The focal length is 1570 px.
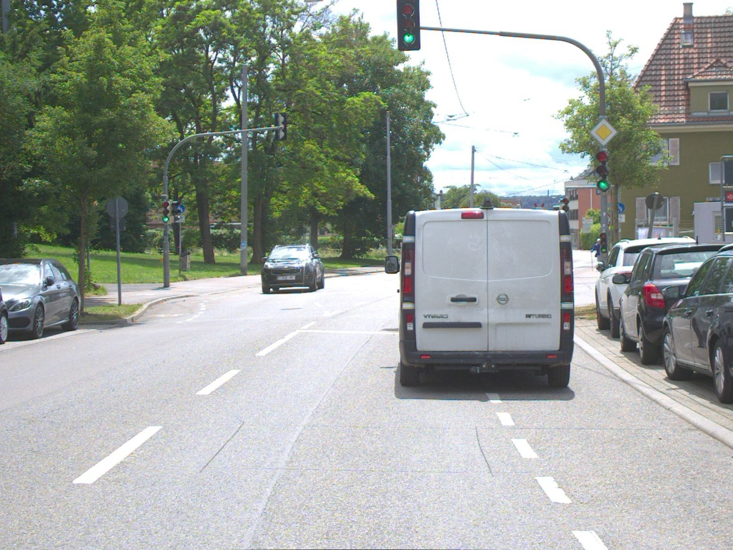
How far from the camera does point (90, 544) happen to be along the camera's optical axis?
8.02m

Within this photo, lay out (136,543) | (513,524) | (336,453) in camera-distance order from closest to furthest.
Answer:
(136,543)
(513,524)
(336,453)

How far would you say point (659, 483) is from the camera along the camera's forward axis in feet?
33.8

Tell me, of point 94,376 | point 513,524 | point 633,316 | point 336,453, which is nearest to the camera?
point 513,524

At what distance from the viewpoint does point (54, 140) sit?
113ft

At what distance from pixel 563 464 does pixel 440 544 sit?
324 centimetres

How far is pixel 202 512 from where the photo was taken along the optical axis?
898 centimetres

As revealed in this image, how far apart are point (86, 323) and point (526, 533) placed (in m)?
23.8

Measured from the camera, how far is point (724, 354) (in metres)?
15.1

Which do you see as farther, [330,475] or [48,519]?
[330,475]

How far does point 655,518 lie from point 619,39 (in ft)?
85.3

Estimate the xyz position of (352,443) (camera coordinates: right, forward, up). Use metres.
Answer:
(-0.11, 12.16, -1.30)

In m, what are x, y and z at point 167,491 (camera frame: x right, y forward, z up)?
(-1.23, 9.73, -1.33)

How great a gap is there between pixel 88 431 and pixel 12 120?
931 inches

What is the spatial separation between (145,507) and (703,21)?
238ft

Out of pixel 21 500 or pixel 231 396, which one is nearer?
pixel 21 500

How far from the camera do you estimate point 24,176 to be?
36.3 m

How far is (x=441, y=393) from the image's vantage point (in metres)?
16.7

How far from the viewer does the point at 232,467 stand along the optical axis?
10.8 m

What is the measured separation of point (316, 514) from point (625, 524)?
1.77 meters

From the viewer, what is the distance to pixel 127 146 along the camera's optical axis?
115 feet

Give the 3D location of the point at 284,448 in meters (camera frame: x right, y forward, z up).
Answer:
(-0.62, 11.88, -1.30)

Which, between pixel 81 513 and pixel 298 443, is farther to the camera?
pixel 298 443
